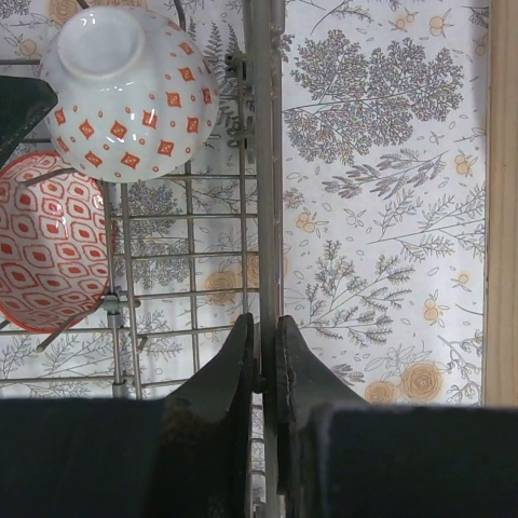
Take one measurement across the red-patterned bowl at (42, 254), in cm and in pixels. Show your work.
True size ≈ 11.5 cm
Edges: (34, 154), (47, 331)
Apparent size = √((47 - 34)² + (331 - 154)²) = 177 px
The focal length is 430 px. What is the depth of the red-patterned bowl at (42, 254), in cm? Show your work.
Distance from the camera = focal length × true size / apparent size = 430 × 11.5 / 177 = 27.9 cm
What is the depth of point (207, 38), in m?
0.335
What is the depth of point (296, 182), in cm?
35.9
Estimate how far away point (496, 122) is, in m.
0.351
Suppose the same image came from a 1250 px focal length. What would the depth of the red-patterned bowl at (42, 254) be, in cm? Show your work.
Distance from the camera = focal length × true size / apparent size = 1250 × 11.5 / 177 = 81.2 cm
